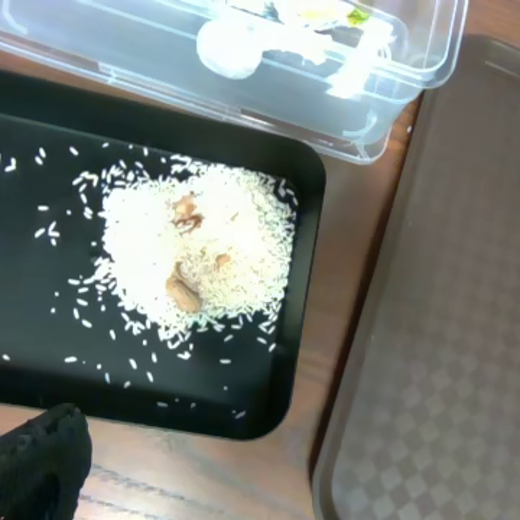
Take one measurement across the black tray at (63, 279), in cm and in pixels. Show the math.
True span ≈ 19.4 cm
Opposite edges: (44, 406), (92, 93)
Span in the image = √((92 − 44)² + (406 − 93)²) = 317 px
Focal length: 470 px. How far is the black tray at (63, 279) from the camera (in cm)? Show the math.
Distance = focal length × true span / span in the image = 470 × 19.4 / 317 = 28.8 cm
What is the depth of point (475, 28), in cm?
41.3
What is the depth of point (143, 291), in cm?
30.0
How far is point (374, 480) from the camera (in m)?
0.300
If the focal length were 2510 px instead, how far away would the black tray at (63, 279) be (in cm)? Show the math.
Distance = focal length × true span / span in the image = 2510 × 19.4 / 317 = 153.6 cm
